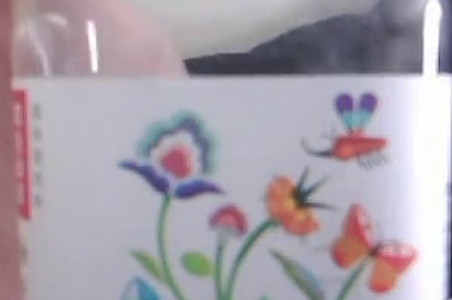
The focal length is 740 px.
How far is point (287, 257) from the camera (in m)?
0.085
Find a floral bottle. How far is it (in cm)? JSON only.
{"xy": [233, 78], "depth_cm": 8.3}
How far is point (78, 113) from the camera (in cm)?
8.5
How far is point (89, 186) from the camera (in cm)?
8.5
